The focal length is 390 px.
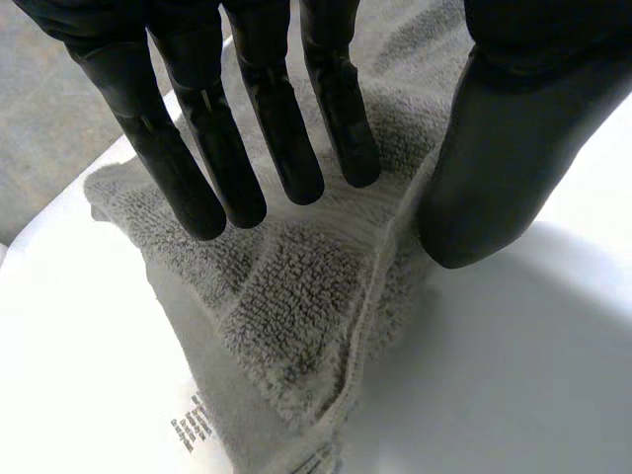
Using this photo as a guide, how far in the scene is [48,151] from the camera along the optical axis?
0.587 meters

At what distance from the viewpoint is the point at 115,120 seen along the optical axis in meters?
0.614

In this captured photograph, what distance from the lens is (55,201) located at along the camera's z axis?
1.963 feet

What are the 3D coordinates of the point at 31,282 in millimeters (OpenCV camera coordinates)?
(-348, 52, 467)

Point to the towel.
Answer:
(296, 316)

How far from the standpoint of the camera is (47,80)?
1.816 ft

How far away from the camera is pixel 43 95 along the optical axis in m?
0.558

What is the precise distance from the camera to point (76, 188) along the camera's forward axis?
1.935 ft

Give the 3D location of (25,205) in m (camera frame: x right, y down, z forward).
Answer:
(-0.456, -0.054, 0.600)

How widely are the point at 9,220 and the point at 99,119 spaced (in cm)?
21.0

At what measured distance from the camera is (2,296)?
1.579 feet

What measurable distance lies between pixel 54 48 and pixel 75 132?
0.116 meters

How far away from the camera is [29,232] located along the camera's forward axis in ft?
1.894
